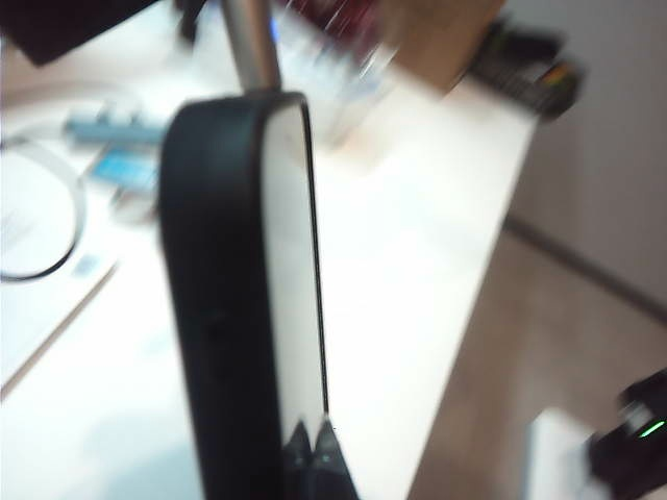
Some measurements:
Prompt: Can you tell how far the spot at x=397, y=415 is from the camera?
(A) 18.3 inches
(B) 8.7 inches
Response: A

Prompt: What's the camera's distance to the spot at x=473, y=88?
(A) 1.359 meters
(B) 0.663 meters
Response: A

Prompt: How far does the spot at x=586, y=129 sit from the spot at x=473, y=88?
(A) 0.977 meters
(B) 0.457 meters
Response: A

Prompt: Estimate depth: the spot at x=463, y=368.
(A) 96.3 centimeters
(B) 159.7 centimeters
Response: B

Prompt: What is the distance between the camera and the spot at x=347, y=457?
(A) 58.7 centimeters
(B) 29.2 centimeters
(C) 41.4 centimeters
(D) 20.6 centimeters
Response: C

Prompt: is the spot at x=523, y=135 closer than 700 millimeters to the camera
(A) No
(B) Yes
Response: A

